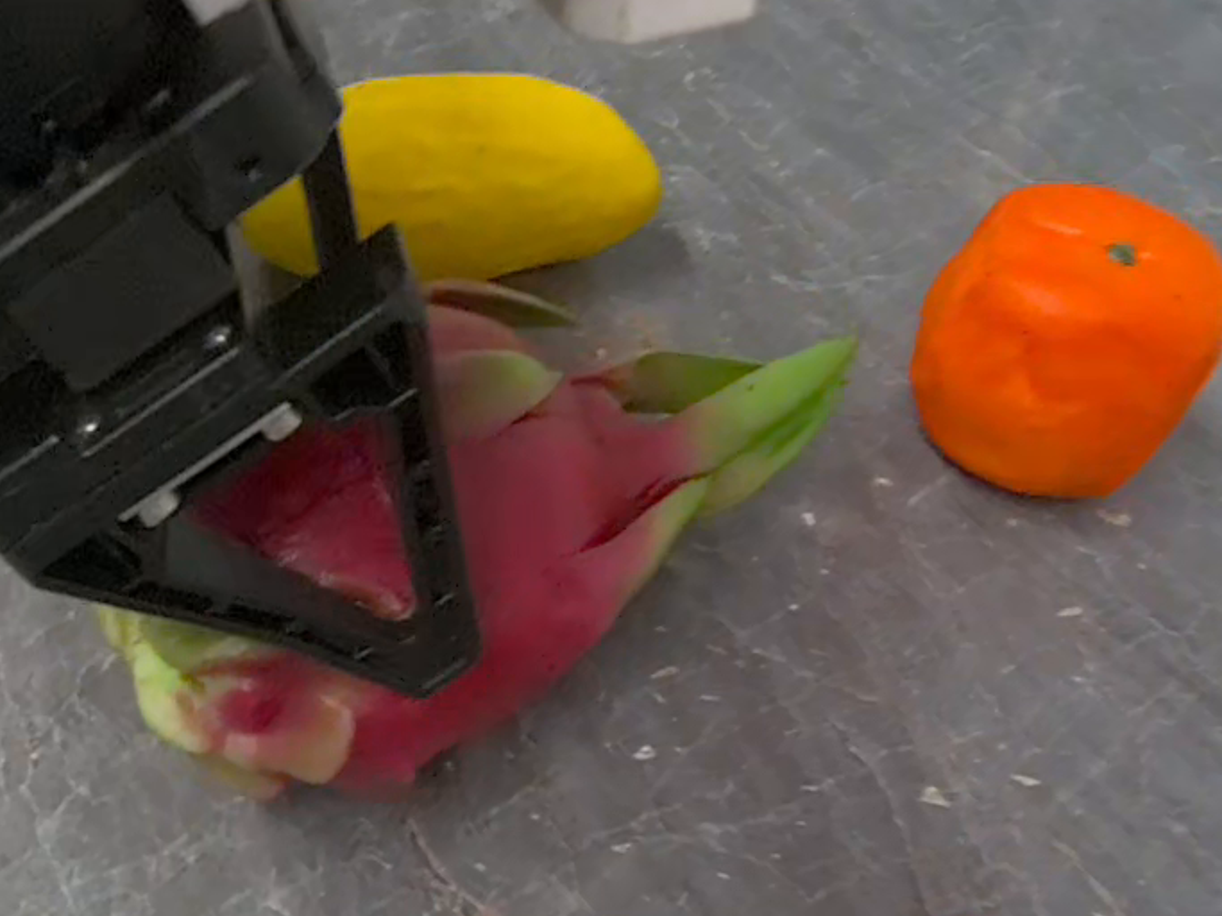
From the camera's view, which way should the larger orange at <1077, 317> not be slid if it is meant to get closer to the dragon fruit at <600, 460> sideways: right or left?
right

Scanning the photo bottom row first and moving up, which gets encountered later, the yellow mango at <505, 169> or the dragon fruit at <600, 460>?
the yellow mango

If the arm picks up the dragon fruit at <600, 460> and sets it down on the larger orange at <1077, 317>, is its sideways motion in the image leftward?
no

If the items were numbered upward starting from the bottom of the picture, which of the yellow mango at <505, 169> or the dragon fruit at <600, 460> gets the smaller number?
the dragon fruit

